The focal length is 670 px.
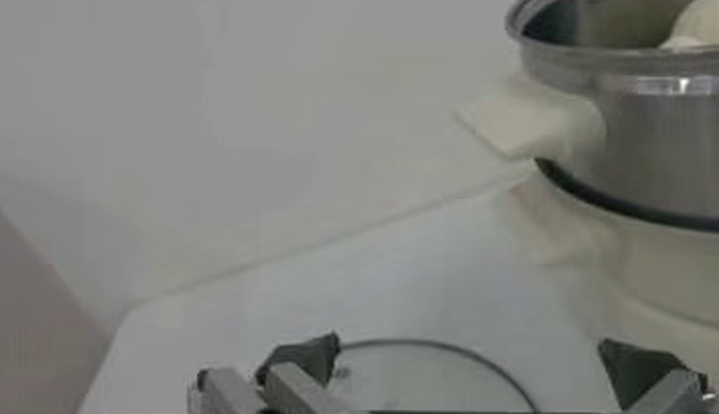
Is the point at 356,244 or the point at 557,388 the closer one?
the point at 557,388

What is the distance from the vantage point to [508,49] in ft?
2.02

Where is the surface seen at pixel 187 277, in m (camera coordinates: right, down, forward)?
(-0.170, 0.070, 0.706)

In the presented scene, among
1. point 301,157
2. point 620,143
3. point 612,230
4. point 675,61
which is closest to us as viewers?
point 675,61

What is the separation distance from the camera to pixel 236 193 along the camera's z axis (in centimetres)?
66.7

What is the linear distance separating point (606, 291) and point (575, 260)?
5.1cm

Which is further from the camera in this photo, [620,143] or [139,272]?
[139,272]

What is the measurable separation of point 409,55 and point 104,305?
398 millimetres

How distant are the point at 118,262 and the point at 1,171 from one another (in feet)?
0.43

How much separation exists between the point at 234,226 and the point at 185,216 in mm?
47

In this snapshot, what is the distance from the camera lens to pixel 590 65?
264 mm

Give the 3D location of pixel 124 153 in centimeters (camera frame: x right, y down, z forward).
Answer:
(-21.3, -5.0, 64.6)

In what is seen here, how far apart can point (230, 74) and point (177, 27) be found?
5.8 cm

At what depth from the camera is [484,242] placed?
1.923ft

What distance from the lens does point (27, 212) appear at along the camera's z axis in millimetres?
668

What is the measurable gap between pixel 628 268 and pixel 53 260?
0.57 metres

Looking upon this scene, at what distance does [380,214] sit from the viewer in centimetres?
68.3

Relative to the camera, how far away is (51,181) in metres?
0.66

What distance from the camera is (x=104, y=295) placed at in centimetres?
71.0

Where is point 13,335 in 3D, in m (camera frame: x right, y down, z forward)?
(-0.346, 0.129, 0.725)

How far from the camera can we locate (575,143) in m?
0.28

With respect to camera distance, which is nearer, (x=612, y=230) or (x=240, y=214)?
(x=612, y=230)

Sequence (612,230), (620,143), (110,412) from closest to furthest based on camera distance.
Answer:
(620,143), (612,230), (110,412)
